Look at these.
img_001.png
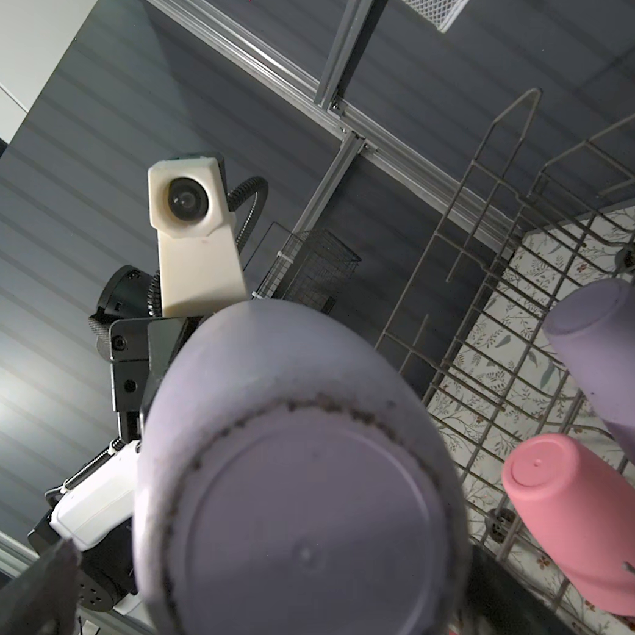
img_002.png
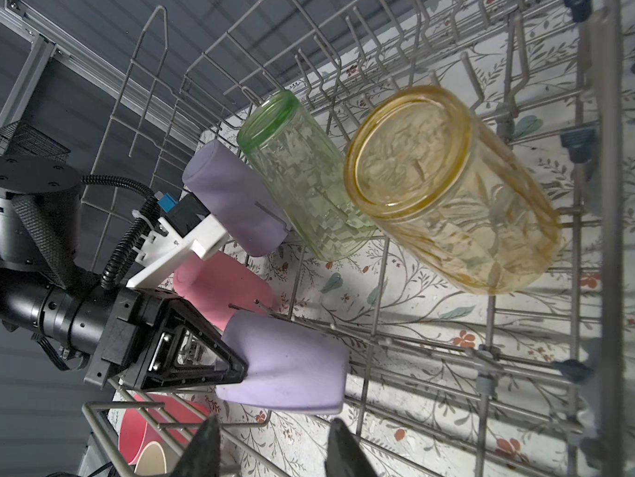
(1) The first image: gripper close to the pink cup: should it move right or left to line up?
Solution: right
